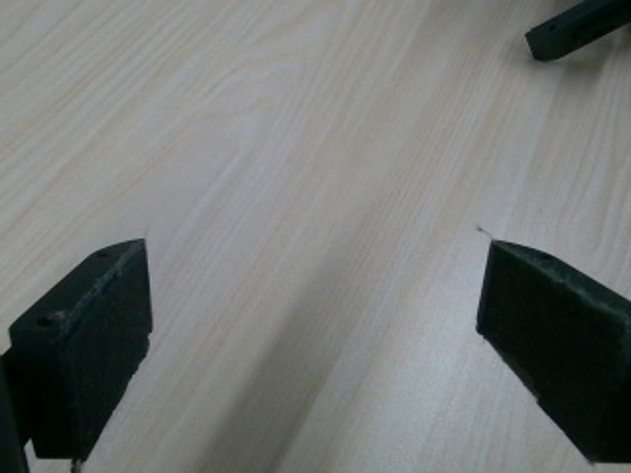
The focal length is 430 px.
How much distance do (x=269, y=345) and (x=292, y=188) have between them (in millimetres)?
70

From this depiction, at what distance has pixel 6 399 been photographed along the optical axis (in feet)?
0.17

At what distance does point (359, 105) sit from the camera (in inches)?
8.56

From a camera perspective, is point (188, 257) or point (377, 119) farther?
point (377, 119)

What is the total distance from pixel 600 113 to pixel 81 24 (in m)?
0.28

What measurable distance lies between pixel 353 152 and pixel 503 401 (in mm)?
121

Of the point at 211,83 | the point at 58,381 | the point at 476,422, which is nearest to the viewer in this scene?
the point at 58,381

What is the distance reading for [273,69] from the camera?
0.22 m

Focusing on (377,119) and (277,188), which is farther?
(377,119)

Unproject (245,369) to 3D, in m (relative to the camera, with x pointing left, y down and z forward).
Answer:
(0.026, 0.050, 0.158)

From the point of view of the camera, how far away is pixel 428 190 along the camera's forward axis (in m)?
0.20

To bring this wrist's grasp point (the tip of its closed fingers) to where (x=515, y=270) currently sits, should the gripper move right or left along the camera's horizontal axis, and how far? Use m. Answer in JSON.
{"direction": "right", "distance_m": 0.040}

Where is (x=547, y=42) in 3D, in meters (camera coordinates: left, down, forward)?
(-0.118, -0.099, 0.228)

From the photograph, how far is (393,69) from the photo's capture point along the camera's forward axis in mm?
231

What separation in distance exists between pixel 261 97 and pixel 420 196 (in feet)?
0.30

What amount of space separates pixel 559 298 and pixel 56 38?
24.7 cm

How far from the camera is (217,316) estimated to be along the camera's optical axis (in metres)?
0.17

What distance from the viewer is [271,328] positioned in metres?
0.17

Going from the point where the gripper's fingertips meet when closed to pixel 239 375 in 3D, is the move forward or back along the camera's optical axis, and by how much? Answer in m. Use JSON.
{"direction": "forward", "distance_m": 0.043}

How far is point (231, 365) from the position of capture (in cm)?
15.8

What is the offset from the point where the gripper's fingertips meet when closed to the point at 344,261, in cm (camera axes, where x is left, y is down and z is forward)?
(-1.2, 0.3, 6.8)

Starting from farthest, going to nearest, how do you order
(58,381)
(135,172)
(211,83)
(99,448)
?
1. (211,83)
2. (135,172)
3. (99,448)
4. (58,381)

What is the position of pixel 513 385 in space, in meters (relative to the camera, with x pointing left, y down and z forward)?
(-0.076, 0.057, 0.171)

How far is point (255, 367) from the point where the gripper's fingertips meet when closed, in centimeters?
6.5

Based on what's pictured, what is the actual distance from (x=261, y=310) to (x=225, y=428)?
0.146 ft

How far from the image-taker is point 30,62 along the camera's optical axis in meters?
0.20
